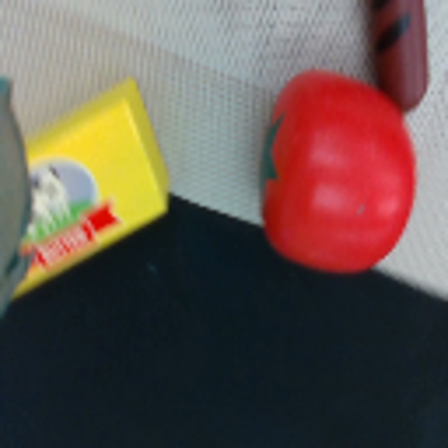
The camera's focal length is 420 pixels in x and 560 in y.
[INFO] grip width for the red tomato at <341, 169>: 5 cm.
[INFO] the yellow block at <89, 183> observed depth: 17 cm.
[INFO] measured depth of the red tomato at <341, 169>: 15 cm.
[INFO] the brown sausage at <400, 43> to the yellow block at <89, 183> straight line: 12 cm.
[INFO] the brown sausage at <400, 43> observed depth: 16 cm.
